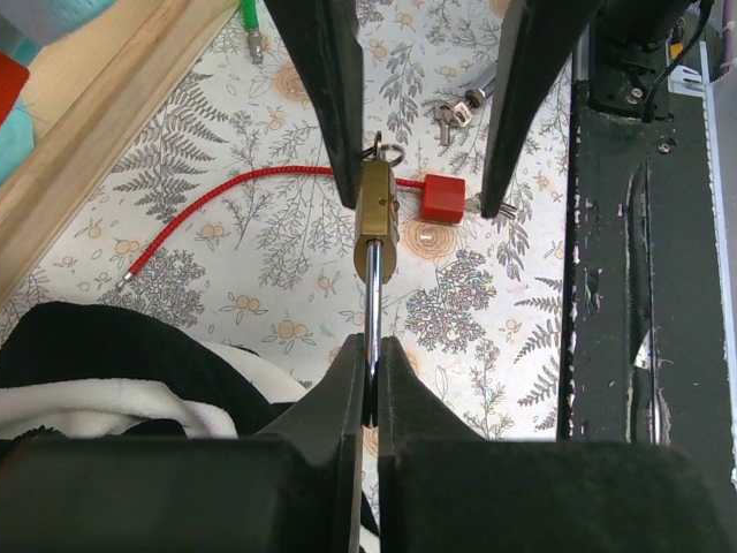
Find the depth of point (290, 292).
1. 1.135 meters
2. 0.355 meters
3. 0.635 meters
2.
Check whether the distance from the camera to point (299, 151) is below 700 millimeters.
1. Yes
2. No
1.
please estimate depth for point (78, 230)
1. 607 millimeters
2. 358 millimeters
2.
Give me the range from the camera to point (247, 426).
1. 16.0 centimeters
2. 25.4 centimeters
2.
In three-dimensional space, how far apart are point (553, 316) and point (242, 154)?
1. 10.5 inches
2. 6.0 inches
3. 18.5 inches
1.
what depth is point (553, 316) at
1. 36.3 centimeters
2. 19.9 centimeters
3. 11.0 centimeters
1.
